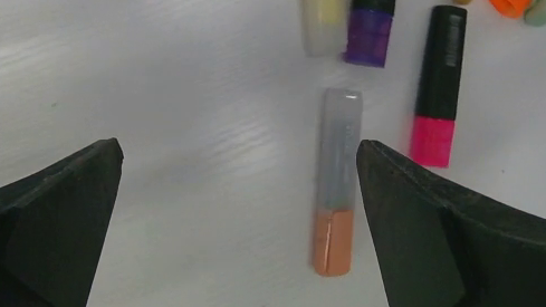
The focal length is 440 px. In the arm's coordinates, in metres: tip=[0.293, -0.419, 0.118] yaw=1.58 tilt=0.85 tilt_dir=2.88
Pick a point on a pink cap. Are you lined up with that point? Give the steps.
Pink cap: pixel (432, 137)
Where the gripper would land if it went straight down: (191, 115)
Gap right in the image ≈ 0.153 m
Gap up in the image ≈ -0.019 m
Image right, in the arm's axes = (cos(yaw), sin(yaw)) = (cos(1.58), sin(1.58)) = (-0.009, 1.000)
Image up, in the arm's axes = (-sin(yaw), cos(yaw)) = (-1.000, -0.009)
Move = gap right × image right + gap up × image up = 0.153 × (-0.009, 1.000) + (-0.019) × (-1.000, -0.009) = (0.018, 0.153) m
Target = tip + move = (0.293, -0.419) + (0.018, 0.153) = (0.311, -0.266) m
Distance to move = √(0.018² + 0.153²) = 0.154 m
Lined up (within 0.02 m)? 0.154 ≥ 0.02, so no
